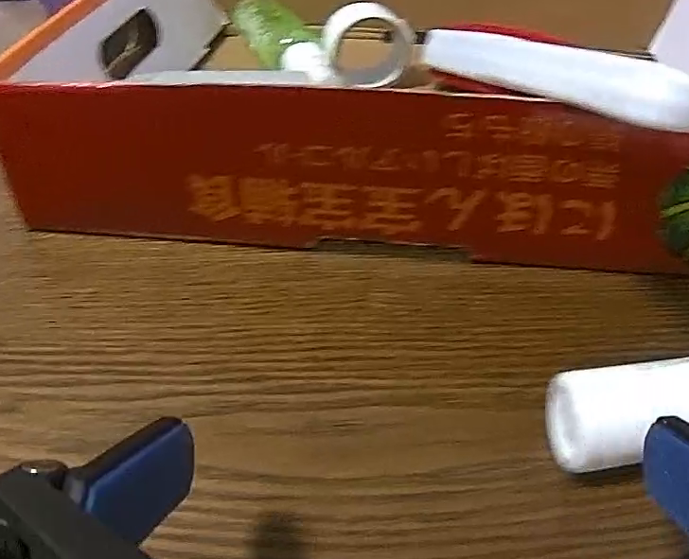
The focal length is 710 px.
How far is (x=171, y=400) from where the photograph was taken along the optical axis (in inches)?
8.49

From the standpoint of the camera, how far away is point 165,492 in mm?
126

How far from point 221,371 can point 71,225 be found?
0.106 meters

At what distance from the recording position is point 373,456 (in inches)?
7.79

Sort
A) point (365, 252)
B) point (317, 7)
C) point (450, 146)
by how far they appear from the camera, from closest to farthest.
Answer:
1. point (450, 146)
2. point (365, 252)
3. point (317, 7)

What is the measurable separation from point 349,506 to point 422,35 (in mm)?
327

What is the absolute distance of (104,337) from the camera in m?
0.238

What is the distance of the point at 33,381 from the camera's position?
0.730 ft

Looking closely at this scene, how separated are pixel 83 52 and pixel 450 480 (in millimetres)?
248

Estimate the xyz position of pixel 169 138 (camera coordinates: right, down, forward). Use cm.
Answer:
(-6.2, -4.9, 24.1)

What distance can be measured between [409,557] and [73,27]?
10.47 inches

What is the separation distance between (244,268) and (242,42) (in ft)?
0.752

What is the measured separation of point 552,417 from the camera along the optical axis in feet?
0.624

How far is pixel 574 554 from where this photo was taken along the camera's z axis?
0.168 meters

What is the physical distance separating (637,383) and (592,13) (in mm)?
303

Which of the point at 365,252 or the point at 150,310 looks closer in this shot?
the point at 150,310

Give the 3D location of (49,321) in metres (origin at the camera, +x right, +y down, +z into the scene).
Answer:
(-0.109, 0.016, 0.245)

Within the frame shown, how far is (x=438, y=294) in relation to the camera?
24.8cm

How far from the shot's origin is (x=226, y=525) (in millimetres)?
181

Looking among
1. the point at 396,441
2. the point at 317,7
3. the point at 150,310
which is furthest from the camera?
the point at 317,7

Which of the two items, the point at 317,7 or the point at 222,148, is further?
the point at 317,7

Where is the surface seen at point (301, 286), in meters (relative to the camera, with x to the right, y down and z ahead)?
(-0.016, 0.002, 0.255)
